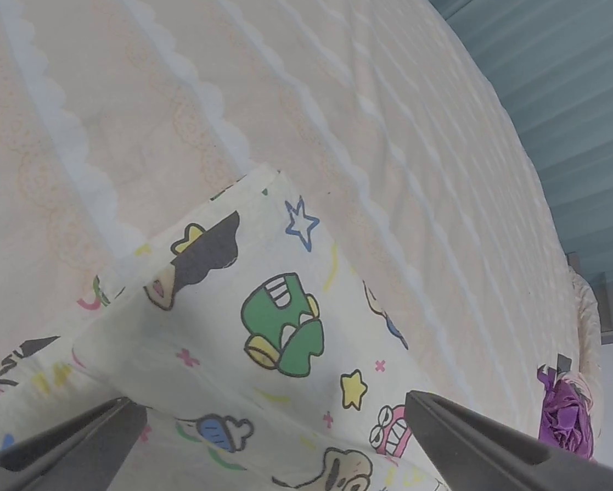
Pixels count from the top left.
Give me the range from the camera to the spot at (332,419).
It's roughly 5.2 in from the lens.
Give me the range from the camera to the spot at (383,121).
It's roughly 9.9 in from the lens.
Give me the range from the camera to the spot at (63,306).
It's roughly 3.1 in from the lens.
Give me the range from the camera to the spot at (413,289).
It's roughly 8.2 in from the lens.
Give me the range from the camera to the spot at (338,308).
It's roughly 6.2 in from the lens.
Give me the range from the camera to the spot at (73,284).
It's roughly 3.3 in from the lens.
